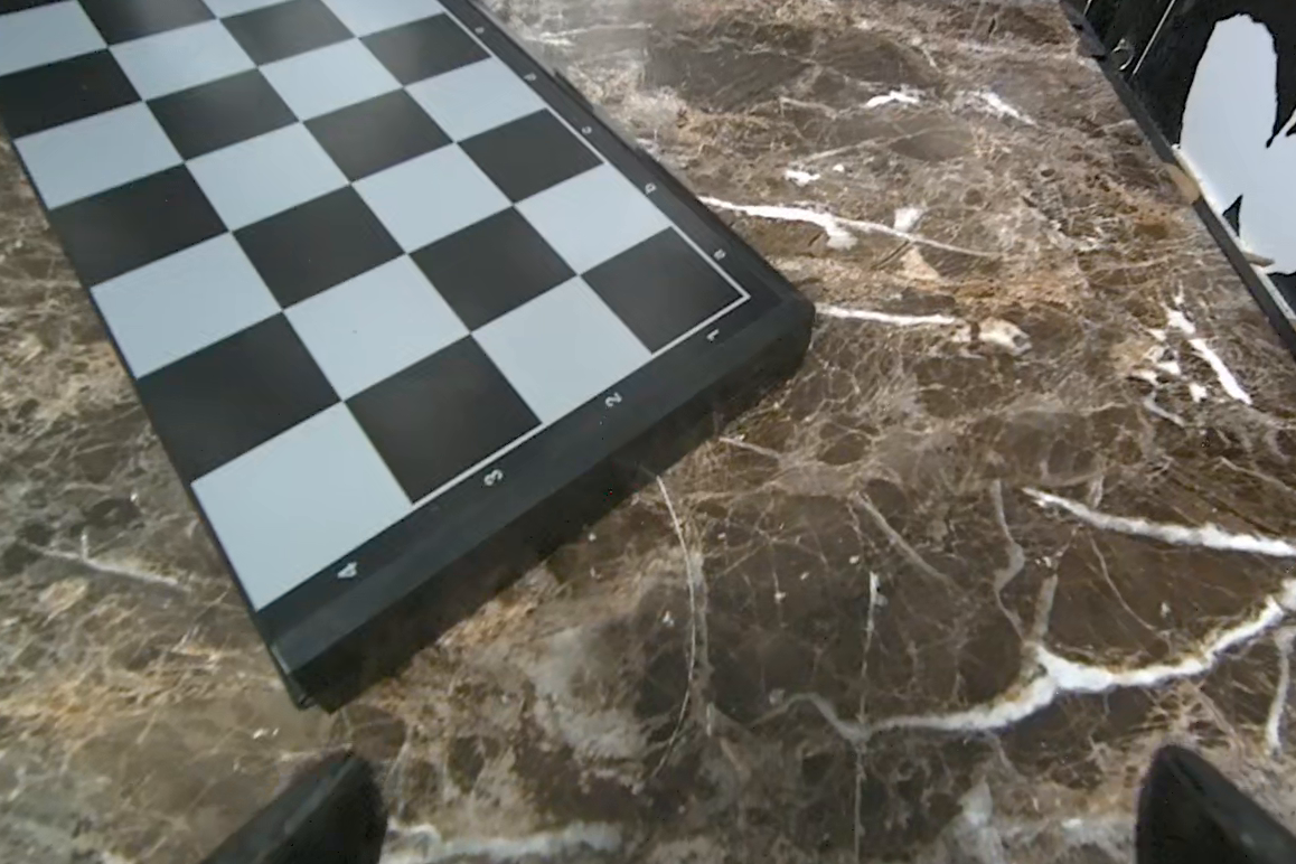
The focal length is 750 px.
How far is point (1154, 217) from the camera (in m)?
0.30
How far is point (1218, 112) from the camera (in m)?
0.39
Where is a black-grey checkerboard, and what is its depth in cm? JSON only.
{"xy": [331, 227], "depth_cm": 20.2}
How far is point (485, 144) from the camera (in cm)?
23.0
